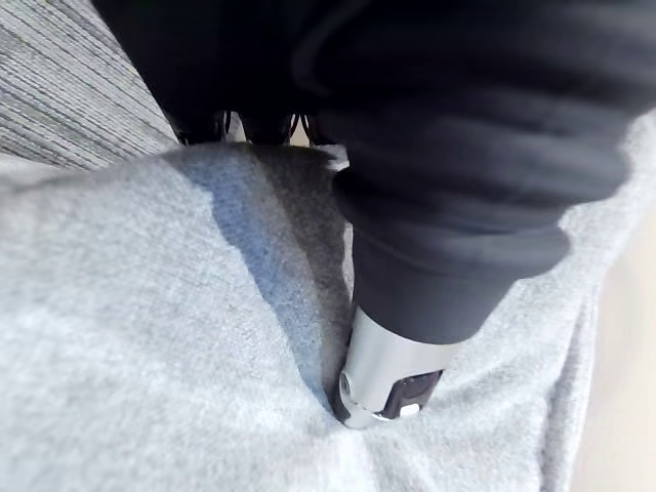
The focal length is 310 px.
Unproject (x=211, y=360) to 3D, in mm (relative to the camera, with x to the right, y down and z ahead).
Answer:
(-33, 27, 81)

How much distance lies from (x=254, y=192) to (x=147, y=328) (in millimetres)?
46

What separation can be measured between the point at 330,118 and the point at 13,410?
0.291 ft

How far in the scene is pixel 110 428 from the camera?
8.1 centimetres

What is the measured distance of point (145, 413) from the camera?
0.278 feet

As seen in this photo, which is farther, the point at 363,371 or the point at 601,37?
the point at 363,371

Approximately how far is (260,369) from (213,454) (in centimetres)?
2.4

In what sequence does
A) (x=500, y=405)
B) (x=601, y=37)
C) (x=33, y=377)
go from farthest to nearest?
(x=500, y=405)
(x=33, y=377)
(x=601, y=37)

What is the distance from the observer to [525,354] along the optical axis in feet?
0.323

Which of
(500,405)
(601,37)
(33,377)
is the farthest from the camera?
(500,405)

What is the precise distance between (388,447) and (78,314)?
0.097m

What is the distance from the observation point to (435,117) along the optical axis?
0.157 ft

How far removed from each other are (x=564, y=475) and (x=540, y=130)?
4.21 inches

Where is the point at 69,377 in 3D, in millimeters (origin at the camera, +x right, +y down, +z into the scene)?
(-68, 31, 78)

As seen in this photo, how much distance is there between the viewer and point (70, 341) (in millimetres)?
78

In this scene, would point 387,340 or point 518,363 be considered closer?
point 387,340

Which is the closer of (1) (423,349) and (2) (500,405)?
(1) (423,349)

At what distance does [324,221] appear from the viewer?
0.083 metres

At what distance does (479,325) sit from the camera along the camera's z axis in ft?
0.230

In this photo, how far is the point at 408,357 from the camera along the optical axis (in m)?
0.070

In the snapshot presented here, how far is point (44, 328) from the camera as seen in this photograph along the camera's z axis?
7.2 cm

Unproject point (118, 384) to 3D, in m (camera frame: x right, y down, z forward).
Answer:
(-0.060, 0.035, 0.085)

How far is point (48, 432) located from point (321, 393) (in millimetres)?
64
